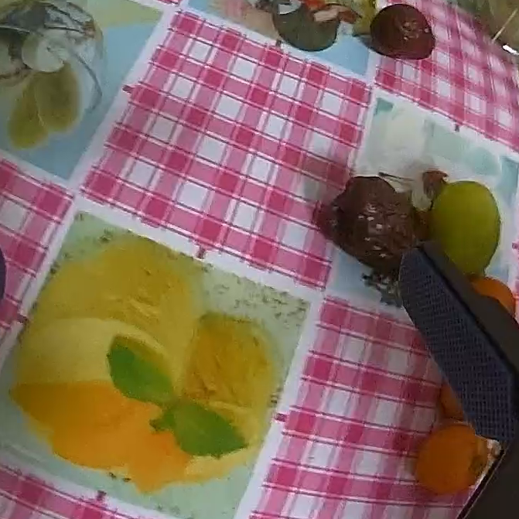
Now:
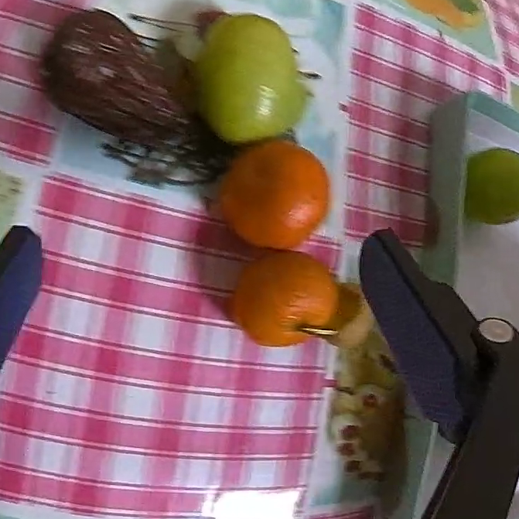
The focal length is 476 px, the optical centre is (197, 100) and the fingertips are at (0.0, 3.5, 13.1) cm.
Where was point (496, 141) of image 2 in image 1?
out of view
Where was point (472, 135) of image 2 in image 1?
out of view
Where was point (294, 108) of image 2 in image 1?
[495, 252]
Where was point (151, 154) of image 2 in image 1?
[395, 283]
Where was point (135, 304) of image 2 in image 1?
[380, 392]
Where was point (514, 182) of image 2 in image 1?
out of view
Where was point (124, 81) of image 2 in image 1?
[396, 233]
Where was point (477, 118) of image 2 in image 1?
out of view
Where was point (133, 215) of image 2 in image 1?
[383, 328]
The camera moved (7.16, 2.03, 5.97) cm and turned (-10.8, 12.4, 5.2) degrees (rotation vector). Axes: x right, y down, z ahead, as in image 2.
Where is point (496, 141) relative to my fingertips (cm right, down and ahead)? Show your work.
Match in image 1: out of view, so can't triangulate
Depth by eye: about 23.1 cm
Right of the camera: about 17.0 cm
Down from the camera: about 2.3 cm
From the fingertips = (right, down, depth) - fingertips = (17.0, 2.3, 23.1) - (0.0, 3.5, 13.1) = (17.0, -1.2, 10.0) cm
Would closing now pinch that exact spot? no
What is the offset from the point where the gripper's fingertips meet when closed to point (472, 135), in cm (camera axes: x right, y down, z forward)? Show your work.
Match in image 1: out of view, so can't triangulate
Depth by eye: about 22.8 cm
Right of the camera: about 15.0 cm
Down from the camera: about 1.9 cm
From the fingertips = (right, down, depth) - fingertips = (15.0, 1.9, 22.8) - (0.0, 3.5, 13.1) = (15.0, -1.6, 9.7) cm
Would closing now pinch that exact spot? no
